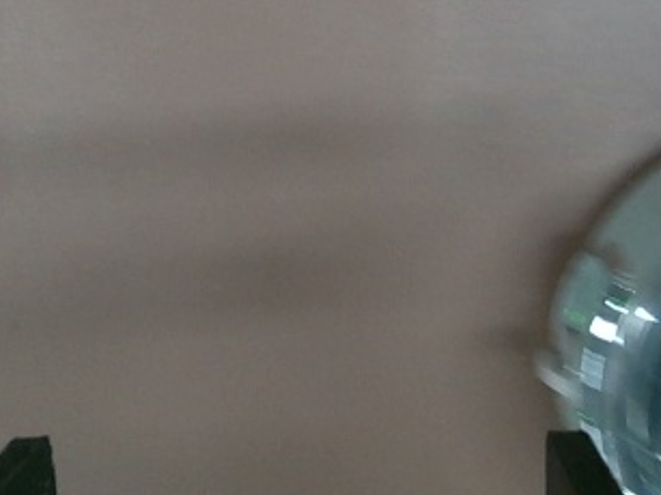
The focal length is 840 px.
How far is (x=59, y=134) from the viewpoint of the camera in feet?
1.73

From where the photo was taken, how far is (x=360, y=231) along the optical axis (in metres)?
0.51

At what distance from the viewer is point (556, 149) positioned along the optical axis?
18.86 inches

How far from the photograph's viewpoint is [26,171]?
53.5 centimetres

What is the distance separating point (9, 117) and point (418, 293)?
28.1 centimetres

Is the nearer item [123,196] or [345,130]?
[345,130]

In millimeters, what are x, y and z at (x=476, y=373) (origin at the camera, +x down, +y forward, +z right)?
(76, 518, 89)

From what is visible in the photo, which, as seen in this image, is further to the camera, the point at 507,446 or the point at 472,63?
the point at 507,446

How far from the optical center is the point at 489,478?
53.2 cm

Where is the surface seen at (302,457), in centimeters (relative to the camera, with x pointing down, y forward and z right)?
(13.2, 54.9, -1.7)

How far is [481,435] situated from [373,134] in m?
0.20

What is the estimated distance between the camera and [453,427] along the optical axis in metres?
0.53

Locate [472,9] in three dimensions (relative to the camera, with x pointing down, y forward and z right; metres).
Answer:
(-0.138, 0.468, 0.082)

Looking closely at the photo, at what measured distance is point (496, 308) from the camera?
19.95 inches

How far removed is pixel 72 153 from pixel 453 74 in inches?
9.58

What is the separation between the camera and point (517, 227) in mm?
493

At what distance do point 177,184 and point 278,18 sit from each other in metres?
0.12

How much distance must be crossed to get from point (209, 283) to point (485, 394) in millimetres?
183

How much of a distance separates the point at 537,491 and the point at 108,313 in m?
0.29

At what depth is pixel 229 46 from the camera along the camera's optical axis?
496mm

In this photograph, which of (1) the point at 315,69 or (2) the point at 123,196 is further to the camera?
(2) the point at 123,196
